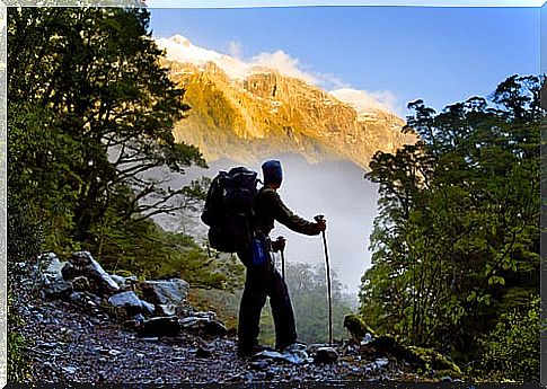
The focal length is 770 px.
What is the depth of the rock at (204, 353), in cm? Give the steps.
Edges: (196, 351), (212, 354)
True size ≈ 7.8 cm
Size in pixels = √((212 - 196)² + (354 - 351)²) = 16 px
Depth = focal length · true size / size in pixels = 770 · 7.8 / 16 = 375.4 cm
